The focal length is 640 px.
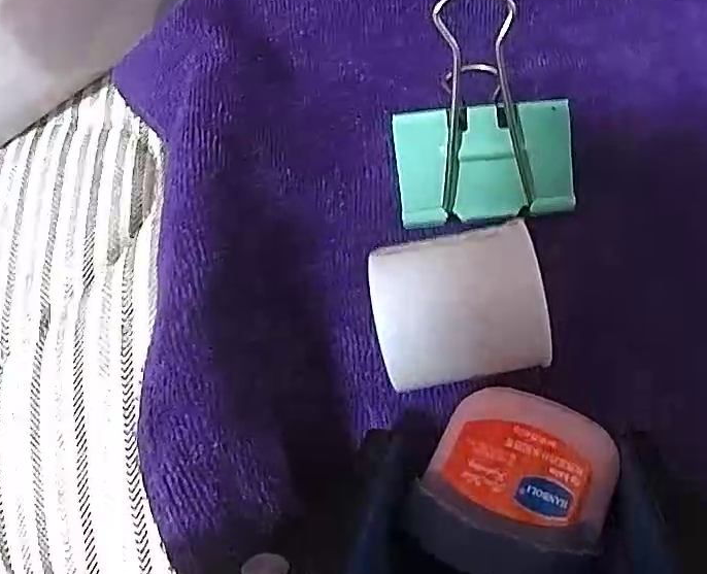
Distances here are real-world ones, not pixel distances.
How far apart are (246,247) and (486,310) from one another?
53 millimetres

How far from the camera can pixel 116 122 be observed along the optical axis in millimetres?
203

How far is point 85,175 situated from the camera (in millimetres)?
194

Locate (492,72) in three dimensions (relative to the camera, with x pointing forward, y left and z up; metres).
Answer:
(0.169, -0.037, 0.061)

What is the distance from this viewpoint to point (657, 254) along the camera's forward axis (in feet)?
0.44

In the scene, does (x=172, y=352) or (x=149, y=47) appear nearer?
(x=172, y=352)

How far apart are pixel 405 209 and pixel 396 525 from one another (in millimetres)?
73

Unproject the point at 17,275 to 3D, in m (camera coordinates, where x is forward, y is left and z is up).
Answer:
(0.182, 0.109, 0.003)

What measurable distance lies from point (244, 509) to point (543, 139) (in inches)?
3.96

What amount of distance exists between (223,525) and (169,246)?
0.187ft

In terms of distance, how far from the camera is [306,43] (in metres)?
0.17

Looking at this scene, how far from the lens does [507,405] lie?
11.1 centimetres

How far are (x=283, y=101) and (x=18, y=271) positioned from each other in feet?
0.33

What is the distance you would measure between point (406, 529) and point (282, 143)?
96 millimetres

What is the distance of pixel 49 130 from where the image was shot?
210mm

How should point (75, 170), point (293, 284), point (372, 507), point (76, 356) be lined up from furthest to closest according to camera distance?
point (75, 170), point (76, 356), point (293, 284), point (372, 507)

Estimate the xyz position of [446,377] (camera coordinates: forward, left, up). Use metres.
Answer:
(0.118, -0.017, -0.017)

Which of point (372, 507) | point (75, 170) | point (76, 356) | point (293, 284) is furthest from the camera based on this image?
point (75, 170)

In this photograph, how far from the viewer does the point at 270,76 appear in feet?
0.52

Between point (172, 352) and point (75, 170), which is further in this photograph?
point (75, 170)

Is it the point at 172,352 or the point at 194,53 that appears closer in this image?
the point at 172,352

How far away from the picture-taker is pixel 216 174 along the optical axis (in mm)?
136

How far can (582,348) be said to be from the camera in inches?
5.04
